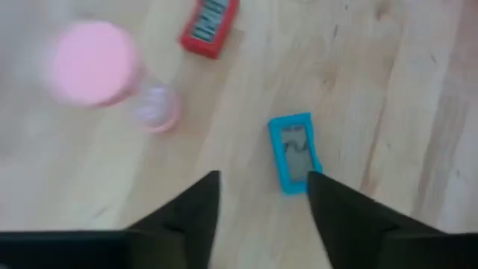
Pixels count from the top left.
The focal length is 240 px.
Operator: Which side should I shove the blurred pink disc at (93, 63) from, left or right, so it slides out of the frame across the closer side edge?
Robot: Right
Operator: Measuring the blurred pink disc at (93, 63)'s sideways offset from the gripper along the camera's right-to-left axis, is it negative or positive?
Robot: Positive
